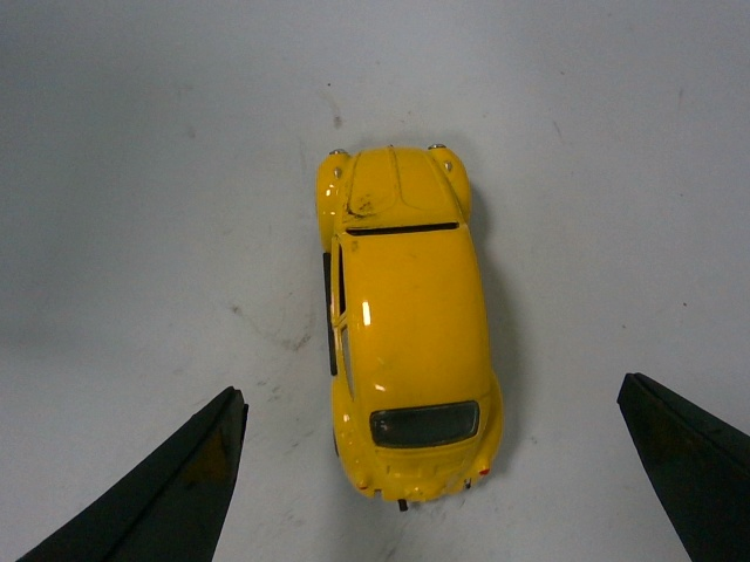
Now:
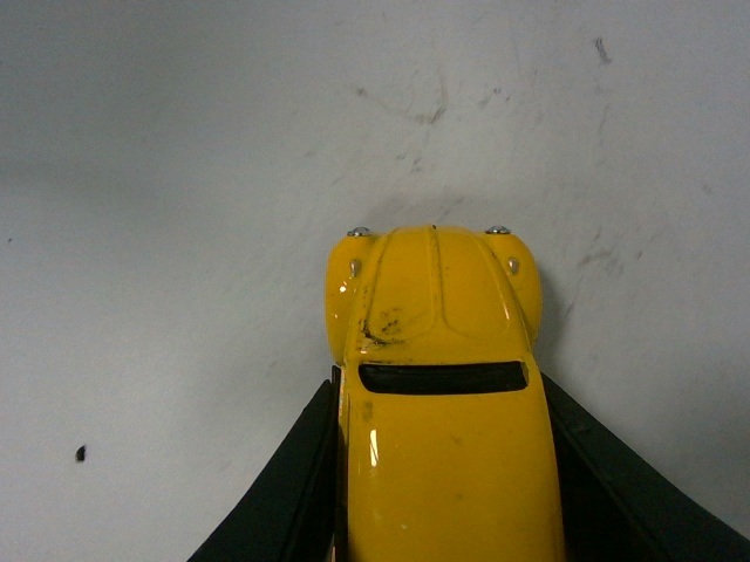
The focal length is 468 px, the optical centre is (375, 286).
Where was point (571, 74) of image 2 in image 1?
hidden
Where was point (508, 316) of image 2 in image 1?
moved
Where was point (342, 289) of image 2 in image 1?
moved
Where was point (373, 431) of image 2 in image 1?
moved
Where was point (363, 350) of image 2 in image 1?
moved
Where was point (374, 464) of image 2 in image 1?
moved
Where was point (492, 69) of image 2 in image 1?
hidden
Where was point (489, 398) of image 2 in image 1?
moved
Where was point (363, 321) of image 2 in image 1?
moved
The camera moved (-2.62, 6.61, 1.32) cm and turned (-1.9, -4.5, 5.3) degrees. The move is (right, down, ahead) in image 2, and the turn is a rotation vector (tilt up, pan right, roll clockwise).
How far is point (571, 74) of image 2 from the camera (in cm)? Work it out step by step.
Match in image 1: hidden, so can't triangulate
Depth by eye ≈ 14.3 cm
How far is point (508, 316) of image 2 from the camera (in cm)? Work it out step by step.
Match in image 1: it moved, so can't triangulate
Depth by eye ≈ 9.1 cm
